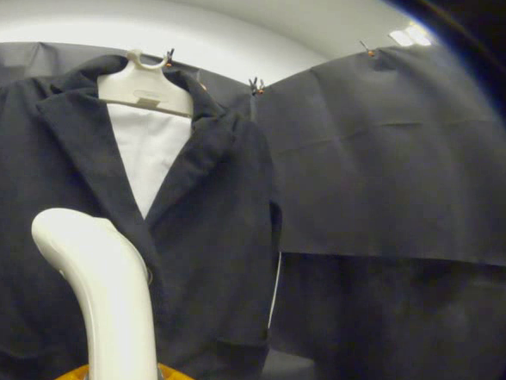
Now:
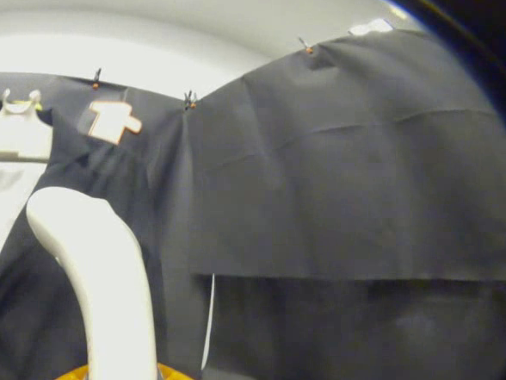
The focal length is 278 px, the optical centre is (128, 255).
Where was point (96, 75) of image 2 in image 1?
[169, 55]
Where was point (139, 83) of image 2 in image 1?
[208, 66]
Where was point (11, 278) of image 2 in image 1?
[171, 218]
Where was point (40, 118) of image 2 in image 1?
[167, 78]
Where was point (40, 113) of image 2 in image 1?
[166, 74]
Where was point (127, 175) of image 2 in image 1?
[254, 142]
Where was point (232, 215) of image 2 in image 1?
[306, 196]
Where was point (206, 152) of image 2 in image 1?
[279, 136]
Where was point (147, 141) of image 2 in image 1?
hidden
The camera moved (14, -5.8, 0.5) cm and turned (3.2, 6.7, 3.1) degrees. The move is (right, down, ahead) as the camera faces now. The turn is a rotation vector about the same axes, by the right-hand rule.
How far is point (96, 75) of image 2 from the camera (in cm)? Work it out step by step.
Match in image 1: (169, 55)
Lens distortion: too large to triangulate
Estimated depth ≈ 87.1 cm
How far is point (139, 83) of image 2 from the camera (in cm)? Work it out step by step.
Match in image 1: (208, 66)
Lens distortion: too large to triangulate
Estimated depth ≈ 94.6 cm
